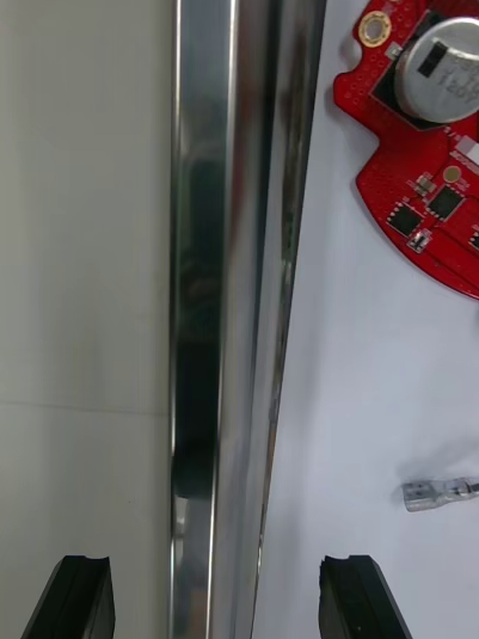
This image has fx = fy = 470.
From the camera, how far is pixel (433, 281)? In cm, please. About 11.5 centimeters
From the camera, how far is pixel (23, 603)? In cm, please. About 15.6 centimeters
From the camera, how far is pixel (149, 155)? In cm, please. About 11.3 centimeters
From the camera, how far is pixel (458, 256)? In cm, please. About 11.1 centimeters
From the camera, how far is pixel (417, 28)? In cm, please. About 9.5 centimeters
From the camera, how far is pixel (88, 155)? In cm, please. About 11.4 centimeters
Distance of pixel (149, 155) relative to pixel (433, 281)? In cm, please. About 7.4 centimeters
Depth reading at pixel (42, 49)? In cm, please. About 10.8 centimeters
